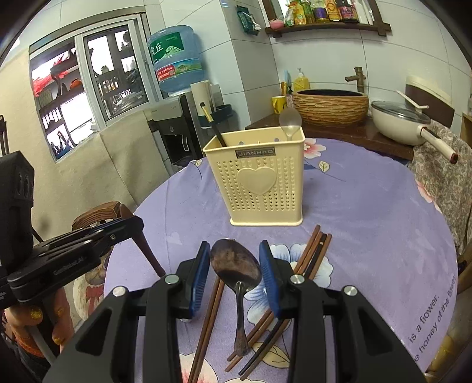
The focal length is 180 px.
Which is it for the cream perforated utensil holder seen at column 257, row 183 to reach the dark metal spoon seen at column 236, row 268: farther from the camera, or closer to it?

Closer

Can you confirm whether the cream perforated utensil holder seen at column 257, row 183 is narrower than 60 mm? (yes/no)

No

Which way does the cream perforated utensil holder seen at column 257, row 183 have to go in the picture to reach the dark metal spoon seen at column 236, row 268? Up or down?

Down

